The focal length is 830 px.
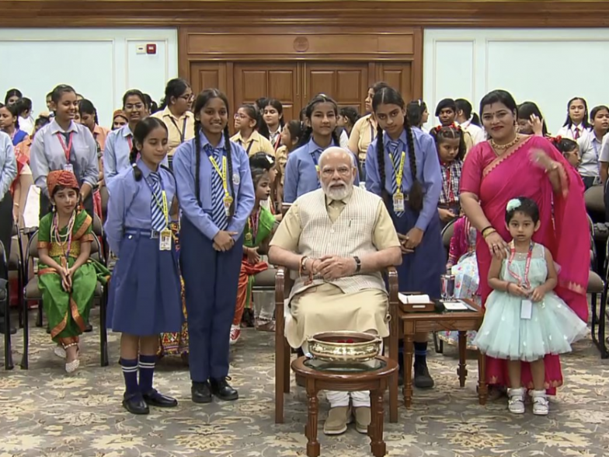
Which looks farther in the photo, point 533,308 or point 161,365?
point 161,365

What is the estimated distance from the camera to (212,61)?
11.0 m

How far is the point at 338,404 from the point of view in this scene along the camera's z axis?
3.74 metres

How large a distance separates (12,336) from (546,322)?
11.9ft

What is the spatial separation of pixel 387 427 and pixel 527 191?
4.30 feet

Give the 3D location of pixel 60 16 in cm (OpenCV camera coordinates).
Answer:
(-313, -273, 1087)

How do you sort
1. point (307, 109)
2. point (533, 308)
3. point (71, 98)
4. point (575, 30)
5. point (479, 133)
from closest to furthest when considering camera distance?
point (533, 308) < point (307, 109) < point (71, 98) < point (479, 133) < point (575, 30)

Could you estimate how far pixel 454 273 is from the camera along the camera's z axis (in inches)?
205

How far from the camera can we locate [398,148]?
14.5 ft

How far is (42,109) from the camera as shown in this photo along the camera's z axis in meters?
11.1

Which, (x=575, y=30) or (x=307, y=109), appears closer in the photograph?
(x=307, y=109)

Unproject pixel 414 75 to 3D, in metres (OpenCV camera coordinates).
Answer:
(1.45, -2.03, 10.98)

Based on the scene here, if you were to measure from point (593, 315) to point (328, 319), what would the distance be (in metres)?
2.47

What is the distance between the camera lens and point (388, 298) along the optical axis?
3.96m

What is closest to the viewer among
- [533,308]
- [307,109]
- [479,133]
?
[533,308]

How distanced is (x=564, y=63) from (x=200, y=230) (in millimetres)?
8147

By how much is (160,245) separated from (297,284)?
27.1 inches

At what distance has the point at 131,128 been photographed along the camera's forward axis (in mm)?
6161

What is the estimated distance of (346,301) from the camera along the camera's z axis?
12.6 feet

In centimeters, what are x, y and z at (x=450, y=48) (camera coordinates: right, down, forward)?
(192, -237, 1095)

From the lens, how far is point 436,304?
13.7 ft

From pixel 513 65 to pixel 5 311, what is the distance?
7.91 meters

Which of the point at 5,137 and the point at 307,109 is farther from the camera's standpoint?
the point at 5,137
